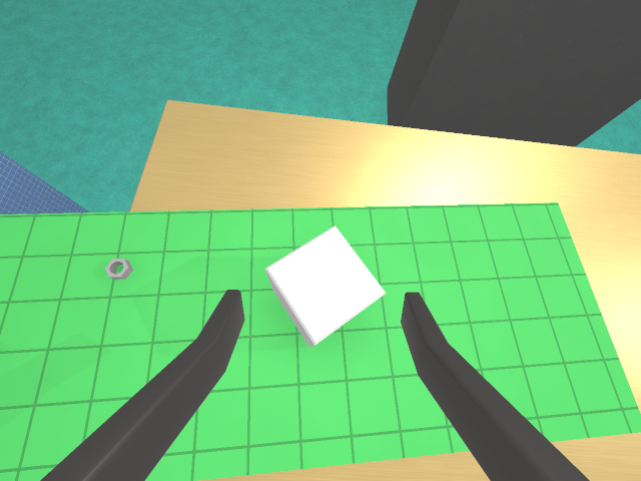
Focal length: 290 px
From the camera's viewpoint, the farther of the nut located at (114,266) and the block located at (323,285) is the nut.
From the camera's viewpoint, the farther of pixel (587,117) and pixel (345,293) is pixel (587,117).
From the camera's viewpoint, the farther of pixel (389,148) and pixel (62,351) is pixel (389,148).
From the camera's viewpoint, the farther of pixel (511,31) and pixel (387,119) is pixel (387,119).
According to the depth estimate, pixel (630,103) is 1.056 meters from the camera.
